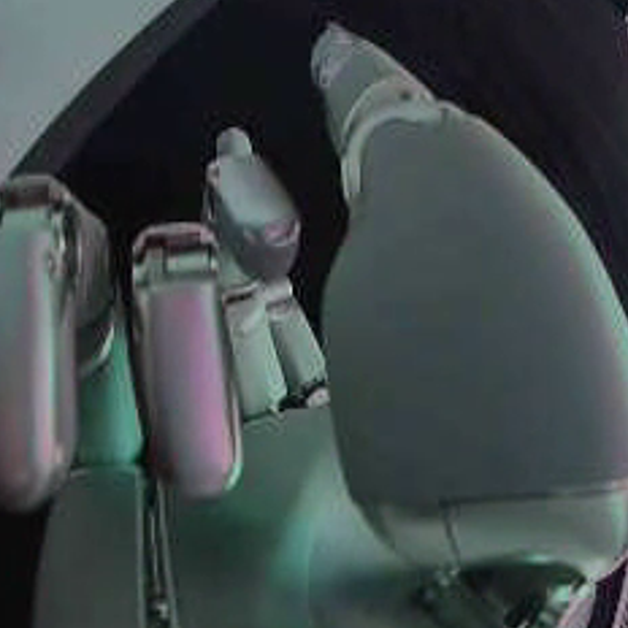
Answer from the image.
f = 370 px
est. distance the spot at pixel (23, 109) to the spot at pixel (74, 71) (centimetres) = 4.3
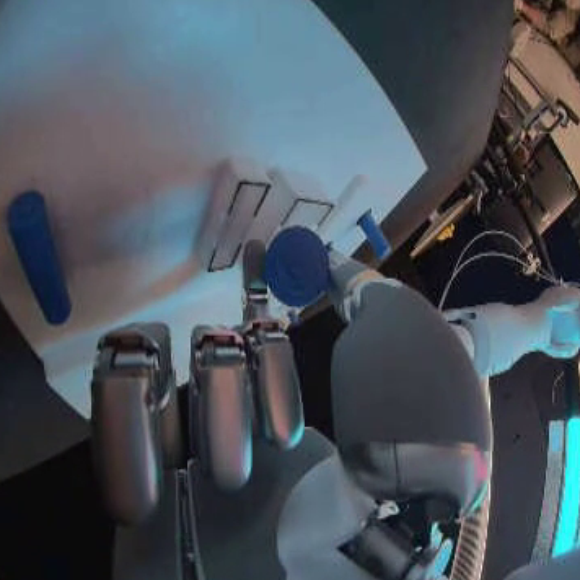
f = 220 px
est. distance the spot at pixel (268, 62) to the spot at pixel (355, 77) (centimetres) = 5.4
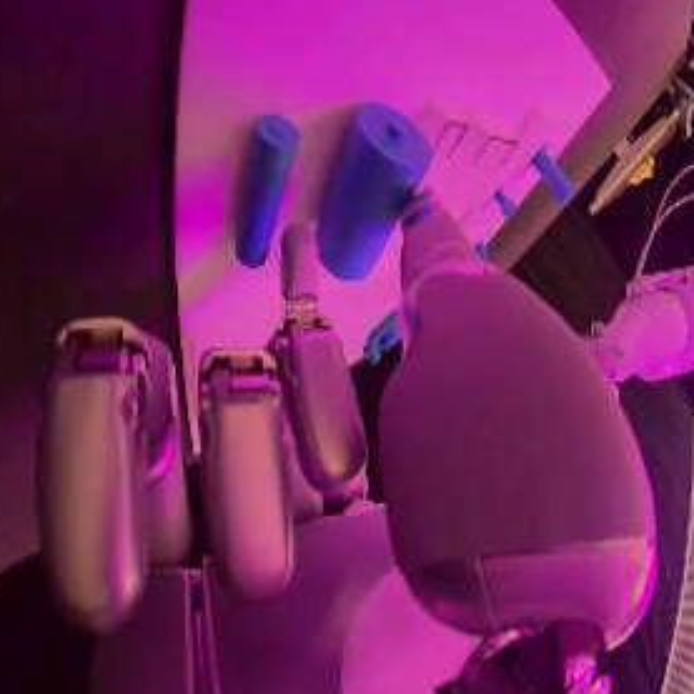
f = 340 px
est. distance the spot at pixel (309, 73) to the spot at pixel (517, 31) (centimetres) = 11.7
